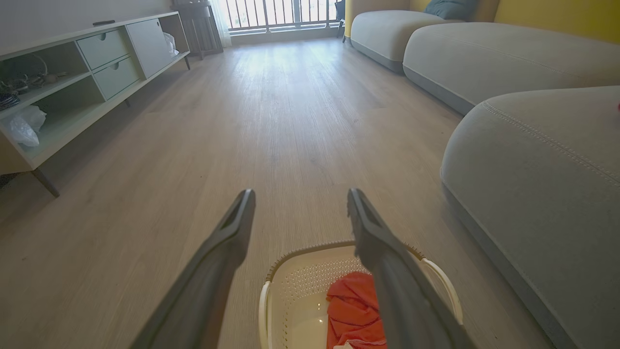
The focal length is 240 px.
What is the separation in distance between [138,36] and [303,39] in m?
2.26

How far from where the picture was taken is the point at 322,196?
30.79 inches

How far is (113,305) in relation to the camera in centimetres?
55.5

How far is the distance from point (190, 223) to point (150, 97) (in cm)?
150.2

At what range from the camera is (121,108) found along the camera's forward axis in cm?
161.5

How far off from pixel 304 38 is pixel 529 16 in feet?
8.62

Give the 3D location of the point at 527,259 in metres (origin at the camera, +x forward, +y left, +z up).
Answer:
(0.409, -0.395, -0.163)

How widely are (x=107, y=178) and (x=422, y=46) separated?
5.618 feet

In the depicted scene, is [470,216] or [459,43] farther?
[459,43]

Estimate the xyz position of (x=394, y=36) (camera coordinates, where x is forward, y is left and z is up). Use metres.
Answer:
(1.644, -0.607, 0.922)

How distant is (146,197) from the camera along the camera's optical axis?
858 millimetres

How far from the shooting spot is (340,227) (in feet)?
2.23

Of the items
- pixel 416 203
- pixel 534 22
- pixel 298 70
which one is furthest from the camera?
pixel 298 70

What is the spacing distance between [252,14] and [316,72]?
6.344 ft

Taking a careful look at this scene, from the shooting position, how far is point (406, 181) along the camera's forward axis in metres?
0.82

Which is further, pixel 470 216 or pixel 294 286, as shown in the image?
pixel 470 216

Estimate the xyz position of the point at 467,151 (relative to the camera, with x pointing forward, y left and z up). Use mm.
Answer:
(541, -369, 38)

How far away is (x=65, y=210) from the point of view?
83.3cm

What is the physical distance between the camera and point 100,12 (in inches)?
60.79

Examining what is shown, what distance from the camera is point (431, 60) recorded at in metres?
1.28

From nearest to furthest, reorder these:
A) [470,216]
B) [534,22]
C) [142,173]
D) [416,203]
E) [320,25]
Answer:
[470,216] < [416,203] < [142,173] < [534,22] < [320,25]

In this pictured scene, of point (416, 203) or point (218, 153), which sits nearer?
point (416, 203)

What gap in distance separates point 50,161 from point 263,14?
296.3 centimetres
